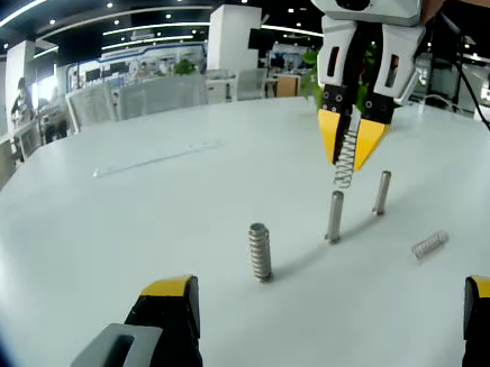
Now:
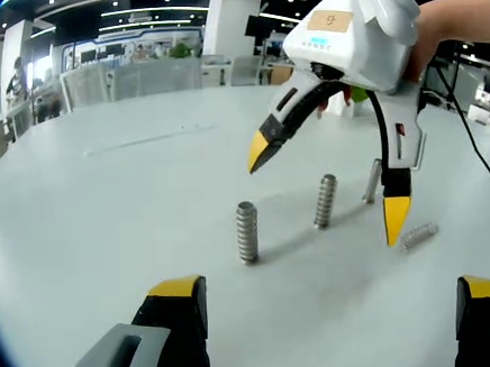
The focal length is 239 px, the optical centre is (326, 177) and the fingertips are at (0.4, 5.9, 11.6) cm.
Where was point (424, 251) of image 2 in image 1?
[434, 260]
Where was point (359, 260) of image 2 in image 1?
[370, 272]
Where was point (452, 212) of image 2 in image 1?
[461, 218]
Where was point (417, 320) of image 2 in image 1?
[427, 328]
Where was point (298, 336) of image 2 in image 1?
[311, 348]
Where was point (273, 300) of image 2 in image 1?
[287, 315]
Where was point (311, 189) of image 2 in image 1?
[322, 205]
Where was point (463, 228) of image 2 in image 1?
[473, 233]
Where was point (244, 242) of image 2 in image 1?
[258, 262]
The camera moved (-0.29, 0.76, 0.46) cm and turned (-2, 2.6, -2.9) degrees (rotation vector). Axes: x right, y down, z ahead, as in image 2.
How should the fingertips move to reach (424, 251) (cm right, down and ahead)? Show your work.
In image 1: (434, 260)
Lens distortion: too large to triangulate
Depth by eye ~ 22.9 cm
Right of the camera ~ 10.3 cm
Down from the camera ~ 7.8 cm
Offset = (right, down, depth) - fingertips = (10.3, 7.8, 22.9) - (0.4, 5.9, 11.6) = (9.9, 1.9, 11.3) cm
Would closing now pinch that exact spot? no
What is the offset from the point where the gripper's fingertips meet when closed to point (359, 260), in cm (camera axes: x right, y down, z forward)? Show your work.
In image 1: (370, 272)
Lens distortion: small
Without the rotation = (370, 272) rotated by (2, -2.6, 2.9) degrees = (354, 264)
Shift in x = 354 - 359 = -5 px, too small to triangulate
Depth by eye ~ 20.7 cm
Right of the camera ~ 2.9 cm
Down from the camera ~ 7.6 cm
Offset = (right, down, depth) - fingertips = (2.9, 7.6, 20.7) - (0.4, 5.9, 11.6) = (2.5, 1.7, 9.1) cm
Would closing now pinch that exact spot? no
